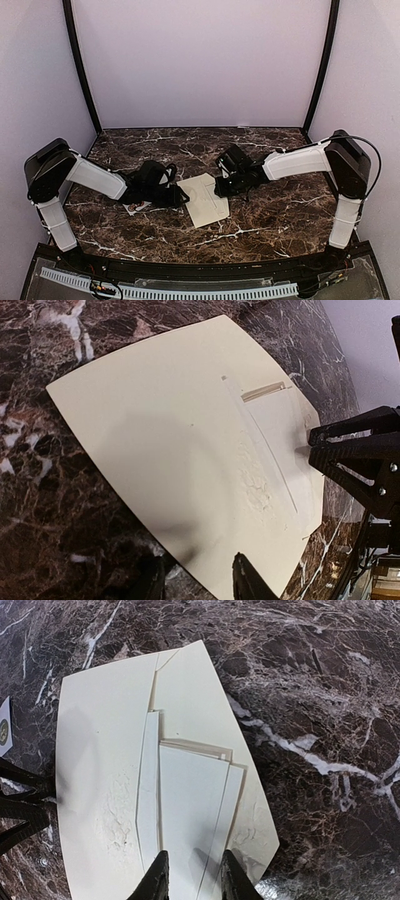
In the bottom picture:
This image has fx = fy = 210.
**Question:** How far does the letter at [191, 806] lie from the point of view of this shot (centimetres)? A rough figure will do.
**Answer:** 12 centimetres

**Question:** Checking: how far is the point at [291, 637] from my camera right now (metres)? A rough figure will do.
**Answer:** 0.11 metres

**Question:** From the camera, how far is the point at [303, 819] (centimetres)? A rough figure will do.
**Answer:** 10 centimetres

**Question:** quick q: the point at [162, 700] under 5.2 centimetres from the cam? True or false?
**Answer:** false

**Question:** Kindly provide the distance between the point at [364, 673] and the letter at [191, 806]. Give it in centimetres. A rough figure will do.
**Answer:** 13 centimetres

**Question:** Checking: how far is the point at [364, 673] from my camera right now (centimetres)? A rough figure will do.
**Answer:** 10 centimetres

